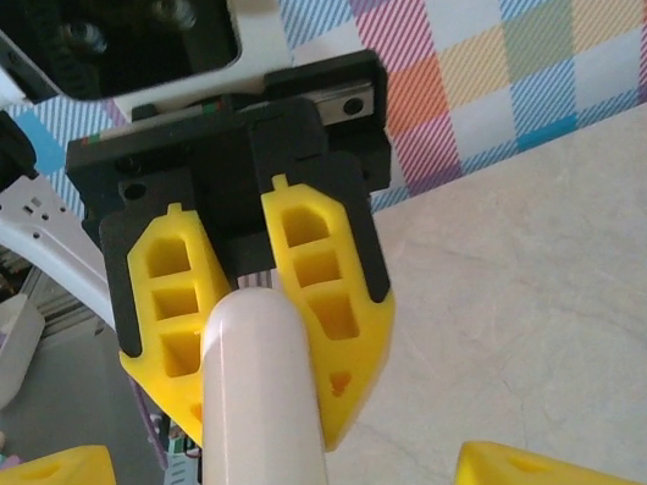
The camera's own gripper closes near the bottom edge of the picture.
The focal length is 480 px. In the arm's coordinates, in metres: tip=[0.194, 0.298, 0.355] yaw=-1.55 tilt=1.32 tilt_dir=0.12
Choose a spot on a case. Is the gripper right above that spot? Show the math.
Case: pixel (263, 435)
Where the gripper would land: (282, 469)
Offset right in the picture ≈ 0.003 m
Offset up in the picture ≈ -0.002 m
Picture right, in the arm's axes = (cos(yaw), sin(yaw)) = (cos(-1.55), sin(-1.55)) = (0.021, -1.000)
Picture up, in the arm's axes = (-sin(yaw), cos(yaw)) = (1.000, 0.021)
Move = offset right * picture right + offset up * picture up = 0.003 * (0.021, -1.000) + (-0.002) * (1.000, 0.021) = (-0.002, -0.003) m
Goal = tip + move = (0.194, 0.298) + (-0.002, -0.003) = (0.192, 0.295) m
Distance to move = sqrt((-0.002)^2 + (-0.003)^2) = 0.004 m
Lined up (within 0.02 m)? 0.004 < 0.02, so yes
